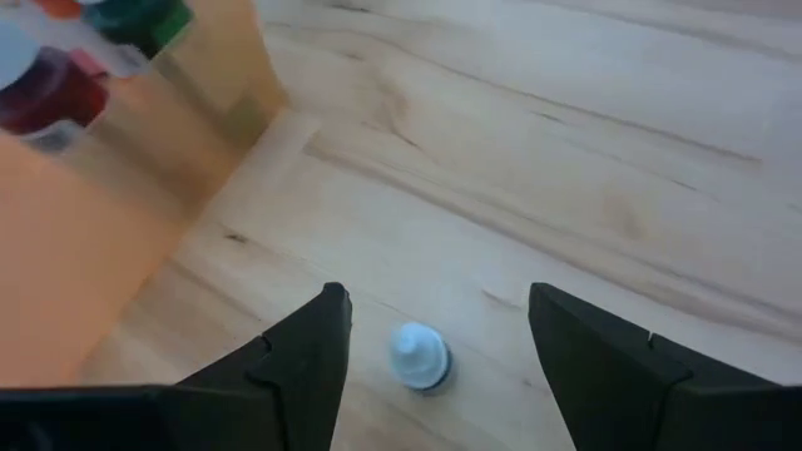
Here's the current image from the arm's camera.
Q: In the wrist camera image, what side-to-side and up-down translation aligns the tool tip with the upright food coloring bottle? Tell me briefly.
A: 6 mm to the left and 14 mm down, roughly.
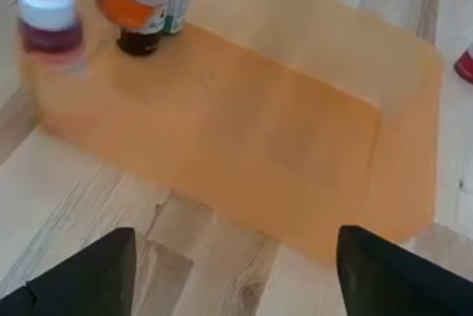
Q: In the wrist camera image, what side-to-side and up-down translation aligns the tool tip with the pink-capped bottle located at (49, 19)? Tell me briefly.
A: 88 mm to the left and 44 mm up, roughly.
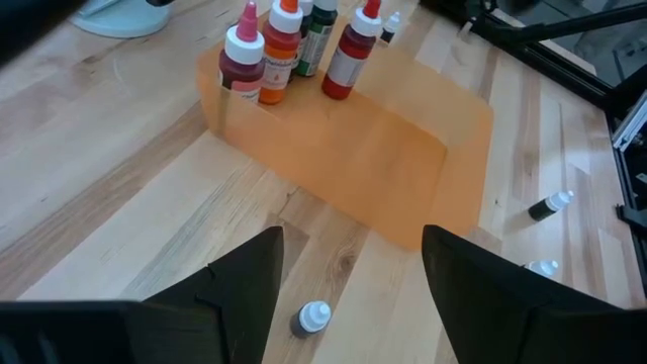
Q: In the wrist camera image, what side-to-side and up-down translation aligns the tool tip with the lone grey bottle? Tell me briefly.
A: 19 mm to the left and 92 mm down, roughly.
